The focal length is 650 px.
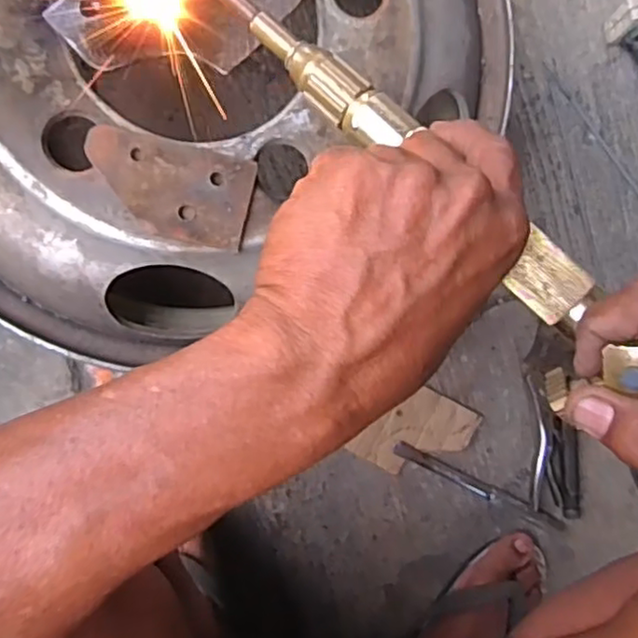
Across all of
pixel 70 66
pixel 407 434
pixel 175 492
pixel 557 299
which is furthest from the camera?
pixel 407 434

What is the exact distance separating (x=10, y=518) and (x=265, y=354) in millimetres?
86

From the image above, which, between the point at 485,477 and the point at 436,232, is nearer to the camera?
the point at 436,232

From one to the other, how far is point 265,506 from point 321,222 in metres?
0.485

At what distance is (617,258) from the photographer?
26.81 inches

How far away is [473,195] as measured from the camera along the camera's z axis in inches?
8.40

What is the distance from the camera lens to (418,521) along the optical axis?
2.189 ft

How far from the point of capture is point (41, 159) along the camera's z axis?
14.65 inches

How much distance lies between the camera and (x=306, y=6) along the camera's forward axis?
394 millimetres

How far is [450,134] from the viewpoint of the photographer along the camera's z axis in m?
0.279

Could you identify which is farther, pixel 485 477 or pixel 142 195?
pixel 485 477

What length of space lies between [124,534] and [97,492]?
15 mm

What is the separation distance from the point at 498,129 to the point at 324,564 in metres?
0.447

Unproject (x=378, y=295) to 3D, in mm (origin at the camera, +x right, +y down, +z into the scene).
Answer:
(19, -8, 209)

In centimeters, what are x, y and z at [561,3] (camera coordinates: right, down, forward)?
(24.1, -31.5, 64.5)

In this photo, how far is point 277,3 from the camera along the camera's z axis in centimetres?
38.8

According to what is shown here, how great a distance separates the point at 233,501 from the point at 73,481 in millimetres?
49

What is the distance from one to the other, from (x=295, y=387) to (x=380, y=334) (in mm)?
32

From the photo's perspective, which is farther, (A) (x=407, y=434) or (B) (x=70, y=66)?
(A) (x=407, y=434)

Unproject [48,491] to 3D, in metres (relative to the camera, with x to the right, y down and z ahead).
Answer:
(-0.079, 0.050, 0.188)

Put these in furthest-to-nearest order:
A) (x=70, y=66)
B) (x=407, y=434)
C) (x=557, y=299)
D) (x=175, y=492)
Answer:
(x=407, y=434) > (x=70, y=66) > (x=557, y=299) > (x=175, y=492)

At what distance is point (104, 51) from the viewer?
0.371m

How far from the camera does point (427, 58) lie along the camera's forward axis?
0.416 metres
